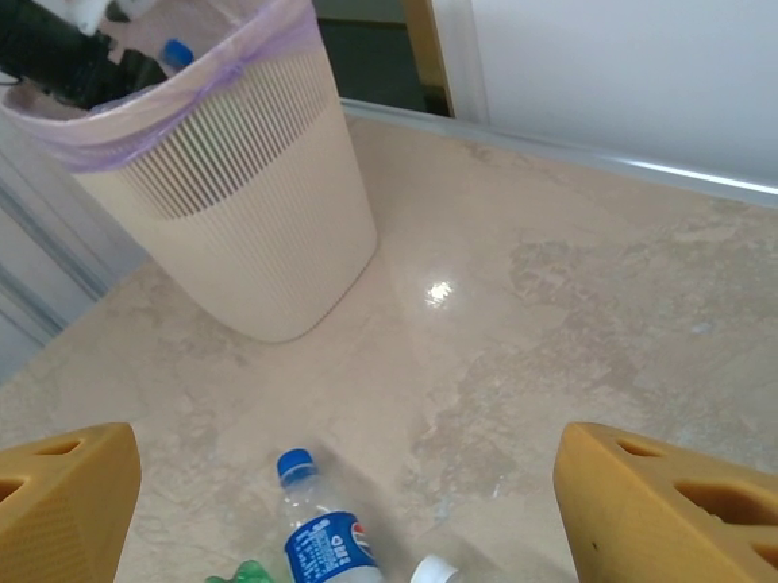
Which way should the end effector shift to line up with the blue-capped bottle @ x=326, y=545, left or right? Left.
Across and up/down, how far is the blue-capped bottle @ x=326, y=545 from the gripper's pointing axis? Left 1.4 cm and down 26.2 cm.
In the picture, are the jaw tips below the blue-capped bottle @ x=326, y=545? No.
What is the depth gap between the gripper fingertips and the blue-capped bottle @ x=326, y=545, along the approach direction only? About 16.1 cm.
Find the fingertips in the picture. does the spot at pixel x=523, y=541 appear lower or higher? Lower.
